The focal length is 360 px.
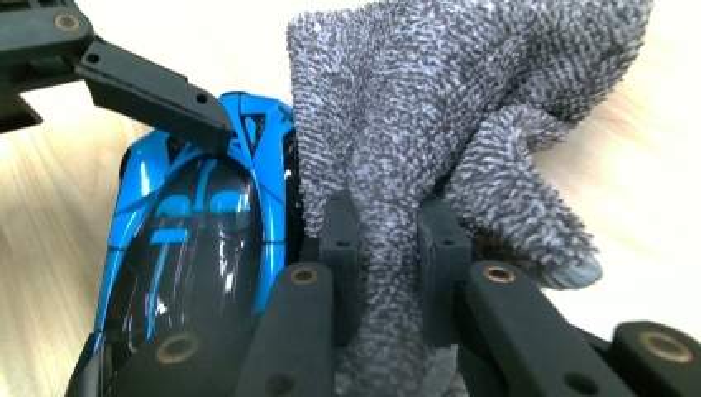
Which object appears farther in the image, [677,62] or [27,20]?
[677,62]

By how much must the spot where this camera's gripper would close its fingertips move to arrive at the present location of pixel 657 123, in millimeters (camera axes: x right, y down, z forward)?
(90, -31, 3)

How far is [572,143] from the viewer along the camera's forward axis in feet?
0.390

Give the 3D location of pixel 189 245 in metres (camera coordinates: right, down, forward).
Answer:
(-0.045, 0.013, 0.100)

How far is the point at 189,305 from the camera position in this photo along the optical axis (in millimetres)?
93

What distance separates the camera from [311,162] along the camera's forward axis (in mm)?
98

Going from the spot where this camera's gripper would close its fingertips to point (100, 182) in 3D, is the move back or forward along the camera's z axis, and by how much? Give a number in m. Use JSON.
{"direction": "forward", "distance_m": 0.046}

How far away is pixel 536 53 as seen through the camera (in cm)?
8.3

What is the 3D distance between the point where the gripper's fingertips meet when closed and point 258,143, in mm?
47

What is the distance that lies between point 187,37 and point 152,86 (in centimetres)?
10.0

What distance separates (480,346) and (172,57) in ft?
0.609

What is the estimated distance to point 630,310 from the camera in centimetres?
10.0

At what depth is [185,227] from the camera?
10.4 cm

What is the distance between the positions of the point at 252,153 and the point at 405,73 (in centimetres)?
6.0

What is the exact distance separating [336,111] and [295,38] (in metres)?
0.026

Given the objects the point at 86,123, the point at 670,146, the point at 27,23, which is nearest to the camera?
the point at 27,23

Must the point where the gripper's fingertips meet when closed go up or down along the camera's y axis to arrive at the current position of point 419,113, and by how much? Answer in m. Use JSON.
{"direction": "up", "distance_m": 0.025}

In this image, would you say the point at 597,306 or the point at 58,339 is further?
the point at 58,339

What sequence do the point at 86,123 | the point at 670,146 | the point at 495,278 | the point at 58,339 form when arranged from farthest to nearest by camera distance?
1. the point at 86,123
2. the point at 58,339
3. the point at 670,146
4. the point at 495,278

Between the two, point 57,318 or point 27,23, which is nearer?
point 27,23

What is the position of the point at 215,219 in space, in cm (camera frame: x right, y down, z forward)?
(-4.0, 0.6, 10.6)

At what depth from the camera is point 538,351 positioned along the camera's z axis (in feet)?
0.156

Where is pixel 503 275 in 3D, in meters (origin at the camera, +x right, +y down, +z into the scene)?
(0.028, 0.014, 0.065)

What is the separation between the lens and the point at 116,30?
0.636 ft

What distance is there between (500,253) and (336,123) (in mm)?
53

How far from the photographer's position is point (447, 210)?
0.077 metres

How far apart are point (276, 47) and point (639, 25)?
0.133 m
